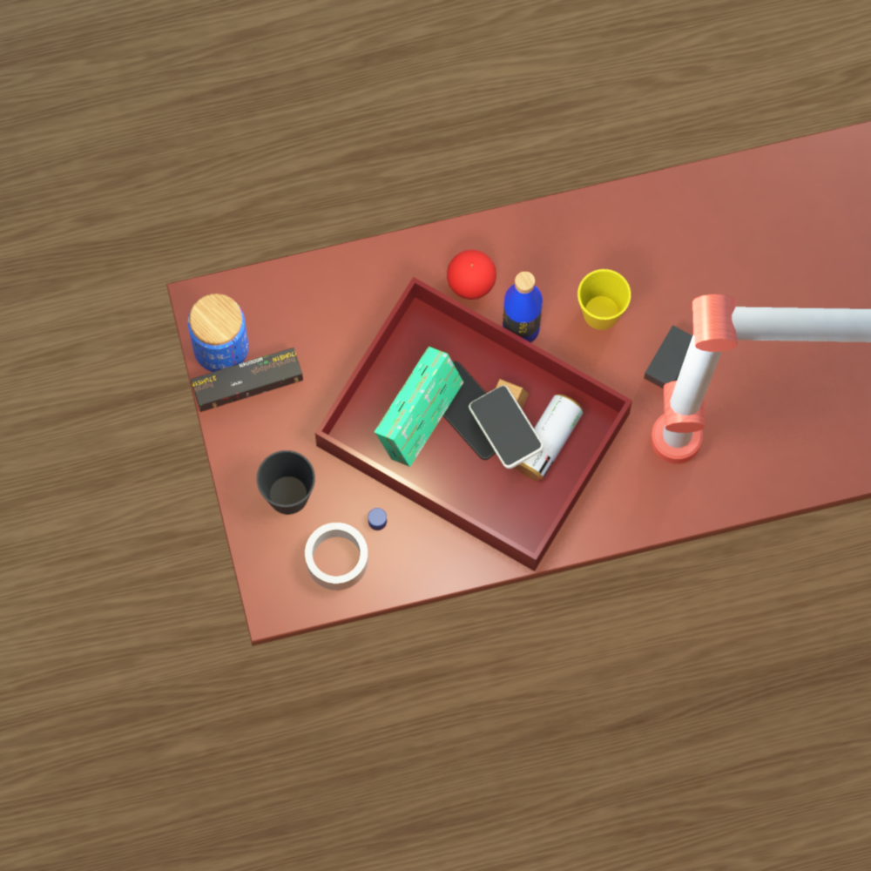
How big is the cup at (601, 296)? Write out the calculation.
Real size ≈ 9.3 cm
Edge pixels: (586, 321), (617, 273)
Size in the image = √((617 − 586)² + (321 − 273)²) = 57 px
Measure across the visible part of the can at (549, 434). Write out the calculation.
Real size ≈ 14.1 cm
Edge pixels: (525, 475), (571, 399)
Size in the image = √((571 − 525)² + (475 − 399)²) = 89 px
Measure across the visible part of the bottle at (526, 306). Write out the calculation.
Real size ≈ 5.8 cm
Edge pixels: (503, 305), (541, 308)
Size in the image = √((541 − 503)² + (308 − 305)²) = 38 px
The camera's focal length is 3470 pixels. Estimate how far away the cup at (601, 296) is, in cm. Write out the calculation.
Distance from the camera = focal length × real size ÷ size in the image = 3470 × 9.3 ÷ 57 = 566.2 cm
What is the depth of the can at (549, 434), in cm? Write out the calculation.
Distance from the camera = focal length × real size ÷ size in the image = 3470 × 14.1 ÷ 89 = 549.7 cm
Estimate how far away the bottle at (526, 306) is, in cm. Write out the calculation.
Distance from the camera = focal length × real size ÷ size in the image = 3470 × 5.8 ÷ 38 = 529.6 cm
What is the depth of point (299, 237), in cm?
656.6
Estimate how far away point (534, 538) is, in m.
5.455
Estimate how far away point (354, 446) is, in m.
5.497
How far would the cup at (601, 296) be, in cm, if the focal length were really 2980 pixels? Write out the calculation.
Distance from the camera = focal length × real size ÷ size in the image = 2980 × 9.3 ÷ 57 = 486.2 cm
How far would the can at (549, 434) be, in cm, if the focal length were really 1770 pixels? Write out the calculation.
Distance from the camera = focal length × real size ÷ size in the image = 1770 × 14.1 ÷ 89 = 280.4 cm
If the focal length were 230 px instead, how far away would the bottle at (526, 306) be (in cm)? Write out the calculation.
Distance from the camera = focal length × real size ÷ size in the image = 230 × 5.8 ÷ 38 = 35.1 cm
